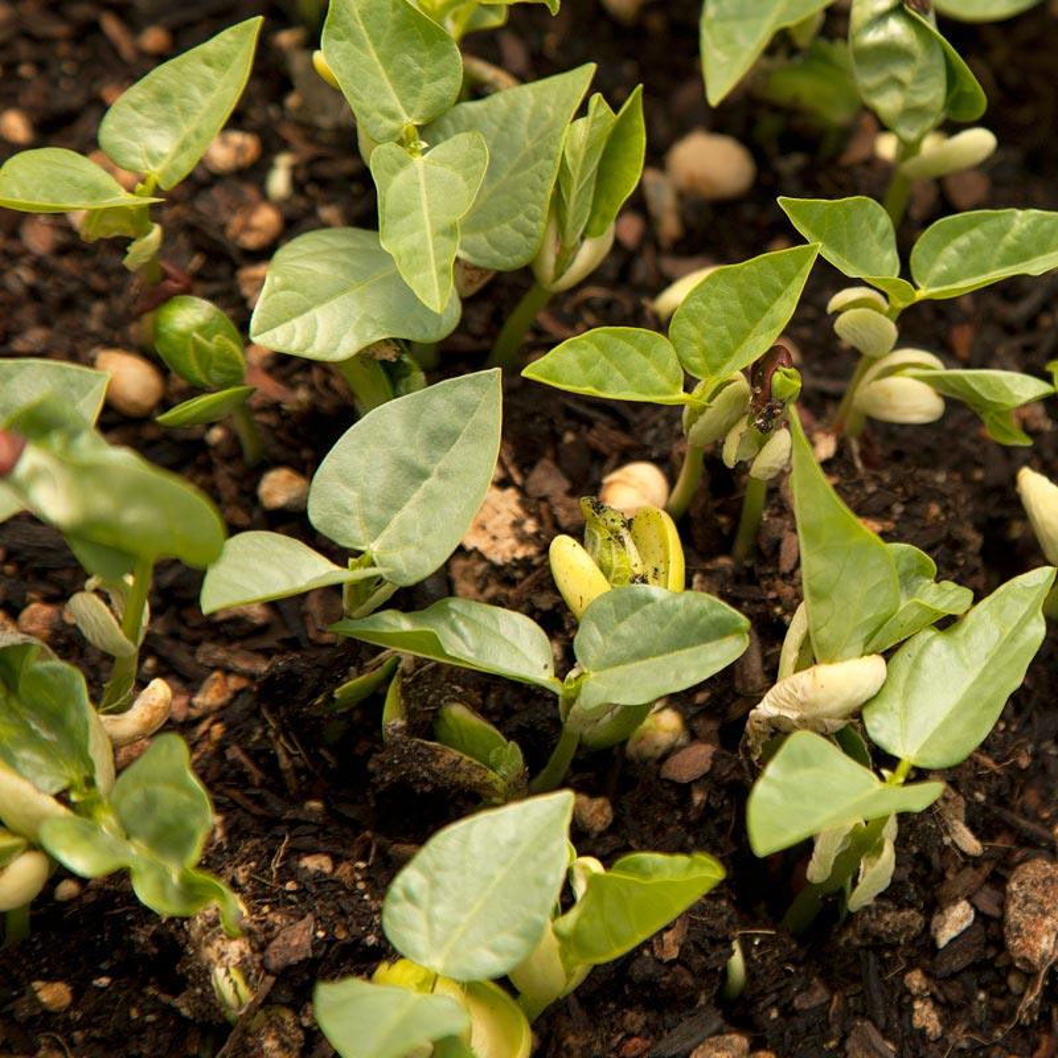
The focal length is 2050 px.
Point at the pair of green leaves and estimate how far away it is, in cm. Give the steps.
Location: (603, 644)
Opposite edges: (333, 628), (742, 648)
Size in the image = sqrt((742 - 333)^2 + (648 - 628)^2) = 409 px
Real size: about 7.3 cm
Depth = focal length * real size / size in the image = 2050 * 7.3 / 409 = 36.6 cm
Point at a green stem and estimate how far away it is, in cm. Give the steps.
Location: (840, 866)
Opposite edges: (791, 933), (910, 762)
Size in the image = sqrt((910 - 791)^2 + (933 - 762)^2) = 208 px
Real size: about 3.9 cm
Depth = focal length * real size / size in the image = 2050 * 3.9 / 208 = 38.4 cm
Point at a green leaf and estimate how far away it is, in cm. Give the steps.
Location: (837, 564)
Opposite edges: (795, 413), (861, 653)
Size in the image = sqrt((861 - 795)^2 + (653 - 413)^2) = 249 px
Real size: about 4.4 cm
Depth = focal length * real size / size in the image = 2050 * 4.4 / 249 = 36.2 cm
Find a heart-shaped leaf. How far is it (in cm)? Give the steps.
Location: (463, 639)
Opposite edges: (331, 626), (550, 655)
Size in the image = sqrt((550 - 331)^2 + (655 - 626)^2) = 221 px
Real size: about 4.0 cm
Depth = focal length * real size / size in the image = 2050 * 4.0 / 221 = 37.1 cm
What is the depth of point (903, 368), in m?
0.43
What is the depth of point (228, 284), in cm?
47.7
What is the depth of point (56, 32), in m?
0.52
